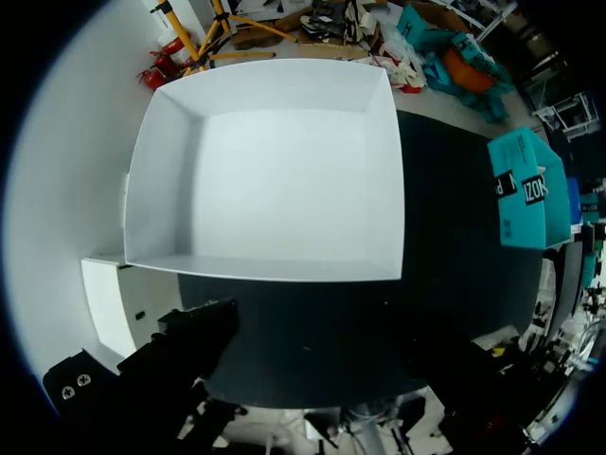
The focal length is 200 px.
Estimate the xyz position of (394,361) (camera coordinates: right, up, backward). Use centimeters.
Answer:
(19.0, -28.6, -34.9)

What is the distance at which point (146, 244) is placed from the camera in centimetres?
25.7

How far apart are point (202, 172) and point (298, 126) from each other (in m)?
0.206

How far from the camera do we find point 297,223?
1.126 ft

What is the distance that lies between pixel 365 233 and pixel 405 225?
0.271 feet

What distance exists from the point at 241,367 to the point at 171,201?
1.228 feet

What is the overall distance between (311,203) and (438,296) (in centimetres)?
33.1

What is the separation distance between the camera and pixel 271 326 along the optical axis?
34.5cm

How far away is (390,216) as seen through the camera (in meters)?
0.239

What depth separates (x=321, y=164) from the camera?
0.341 m

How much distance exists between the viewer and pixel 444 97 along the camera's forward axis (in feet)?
3.499

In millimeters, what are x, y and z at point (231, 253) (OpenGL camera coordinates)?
(-140, -37, -343)

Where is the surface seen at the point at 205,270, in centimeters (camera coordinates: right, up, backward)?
(-13.2, -4.8, -23.0)

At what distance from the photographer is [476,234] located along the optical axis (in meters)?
0.349

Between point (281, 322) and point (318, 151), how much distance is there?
0.322 metres

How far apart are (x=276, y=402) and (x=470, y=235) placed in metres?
0.599

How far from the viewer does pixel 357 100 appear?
0.299 m

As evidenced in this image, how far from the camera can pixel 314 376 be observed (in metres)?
0.348
